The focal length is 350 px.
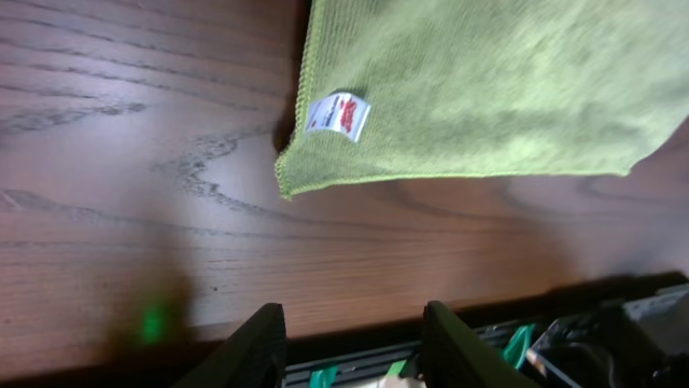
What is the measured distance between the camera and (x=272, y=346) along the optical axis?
0.083 metres

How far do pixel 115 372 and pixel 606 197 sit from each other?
1.398 feet

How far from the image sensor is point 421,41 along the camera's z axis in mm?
169

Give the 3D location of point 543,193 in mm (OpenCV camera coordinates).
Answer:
(158, -1, 281)

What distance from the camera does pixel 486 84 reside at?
197 millimetres

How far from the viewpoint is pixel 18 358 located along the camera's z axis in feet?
0.687

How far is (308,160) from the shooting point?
0.180 m

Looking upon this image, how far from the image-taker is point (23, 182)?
15.1 cm

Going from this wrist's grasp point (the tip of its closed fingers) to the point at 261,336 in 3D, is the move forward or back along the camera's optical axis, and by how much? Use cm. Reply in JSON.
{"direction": "back", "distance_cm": 2.1}

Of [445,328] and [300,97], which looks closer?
[445,328]

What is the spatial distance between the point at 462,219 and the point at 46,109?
249 mm

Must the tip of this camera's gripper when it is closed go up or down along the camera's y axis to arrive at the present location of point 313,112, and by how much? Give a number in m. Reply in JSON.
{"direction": "up", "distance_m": 0.071}

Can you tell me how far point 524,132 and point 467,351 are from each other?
19.4 cm

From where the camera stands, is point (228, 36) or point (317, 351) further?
point (317, 351)

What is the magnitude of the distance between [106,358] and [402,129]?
0.246m

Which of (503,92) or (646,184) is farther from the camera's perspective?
(646,184)

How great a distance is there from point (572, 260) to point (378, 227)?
256 mm

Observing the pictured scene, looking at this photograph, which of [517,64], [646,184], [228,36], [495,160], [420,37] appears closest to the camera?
[228,36]

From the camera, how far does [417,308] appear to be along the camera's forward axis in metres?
0.325

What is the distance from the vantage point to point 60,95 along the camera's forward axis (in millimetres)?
136

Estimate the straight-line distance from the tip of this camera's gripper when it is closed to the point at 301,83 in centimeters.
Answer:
10.4

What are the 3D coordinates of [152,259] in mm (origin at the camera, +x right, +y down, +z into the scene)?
(-111, 36, 197)

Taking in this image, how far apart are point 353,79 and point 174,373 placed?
0.816 ft

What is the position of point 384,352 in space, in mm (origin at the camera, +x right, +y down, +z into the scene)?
(34, 145, 320)

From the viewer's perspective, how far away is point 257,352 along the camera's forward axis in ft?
0.237

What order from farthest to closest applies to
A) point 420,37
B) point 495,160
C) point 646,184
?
point 646,184 > point 495,160 > point 420,37

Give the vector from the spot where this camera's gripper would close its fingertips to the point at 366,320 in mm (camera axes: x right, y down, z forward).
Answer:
(18, 78, 214)
